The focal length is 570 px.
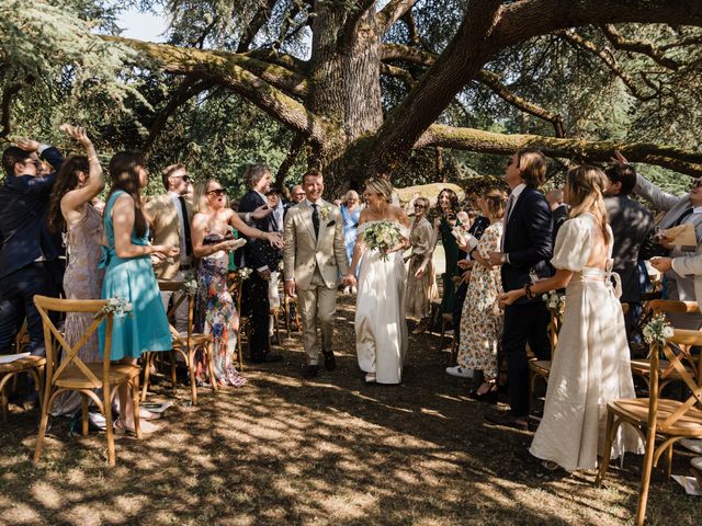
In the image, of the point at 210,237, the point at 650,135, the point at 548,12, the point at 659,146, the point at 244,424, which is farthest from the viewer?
the point at 650,135

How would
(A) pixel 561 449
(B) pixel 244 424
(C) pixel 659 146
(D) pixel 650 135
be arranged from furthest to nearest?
(D) pixel 650 135 → (C) pixel 659 146 → (B) pixel 244 424 → (A) pixel 561 449

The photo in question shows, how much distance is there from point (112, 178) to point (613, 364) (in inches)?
154

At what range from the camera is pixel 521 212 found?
4766 mm

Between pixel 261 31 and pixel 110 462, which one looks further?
pixel 261 31

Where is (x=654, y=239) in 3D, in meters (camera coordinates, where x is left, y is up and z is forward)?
(-2.69, 0.21, 5.07)

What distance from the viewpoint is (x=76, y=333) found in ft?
15.2

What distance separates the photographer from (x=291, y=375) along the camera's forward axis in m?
6.57

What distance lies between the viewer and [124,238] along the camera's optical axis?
4.34 metres

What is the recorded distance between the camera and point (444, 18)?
13.6 metres

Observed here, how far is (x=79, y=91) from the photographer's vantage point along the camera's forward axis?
5.95 metres

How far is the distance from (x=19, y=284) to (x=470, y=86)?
11.1m

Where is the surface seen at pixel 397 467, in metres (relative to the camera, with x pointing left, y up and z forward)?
(-0.34, -1.50, 4.19)

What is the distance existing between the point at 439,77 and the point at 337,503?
6369mm

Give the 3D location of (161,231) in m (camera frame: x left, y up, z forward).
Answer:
(1.99, 0.33, 6.00)

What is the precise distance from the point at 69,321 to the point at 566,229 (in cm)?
392

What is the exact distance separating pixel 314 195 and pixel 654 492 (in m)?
4.32

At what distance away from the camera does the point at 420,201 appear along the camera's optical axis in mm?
8734

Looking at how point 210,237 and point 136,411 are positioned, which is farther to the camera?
point 210,237

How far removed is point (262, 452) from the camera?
440cm

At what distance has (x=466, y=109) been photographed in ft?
49.6

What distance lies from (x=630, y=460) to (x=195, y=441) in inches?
134

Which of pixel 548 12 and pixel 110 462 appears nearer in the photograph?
pixel 110 462
